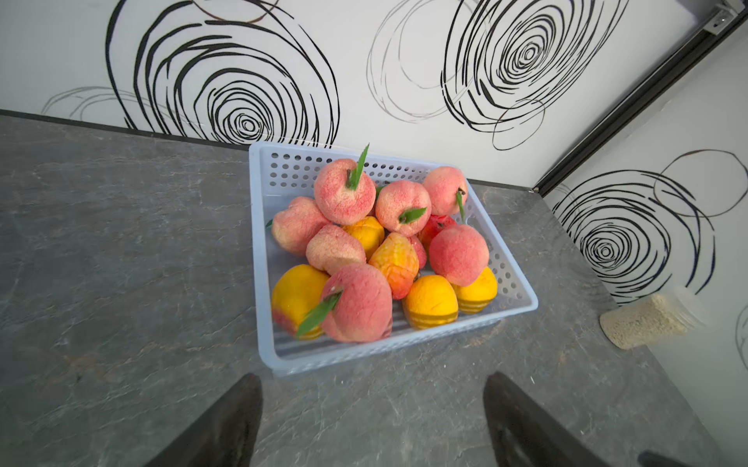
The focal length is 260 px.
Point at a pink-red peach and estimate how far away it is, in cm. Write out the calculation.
Position in the image: (458, 251)
Opposite edges: (435, 236), (482, 270)
Apparent span = √((482 - 435)² + (270 - 236)²) = 58 px
Real span ≈ 6.9 cm
Distance = focal length × real span / apparent span = 260 × 6.9 / 58 = 30.9 cm
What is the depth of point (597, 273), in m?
0.639
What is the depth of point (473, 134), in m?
0.578
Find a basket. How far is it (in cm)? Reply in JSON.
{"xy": [284, 166], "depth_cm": 35.9}
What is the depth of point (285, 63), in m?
0.391
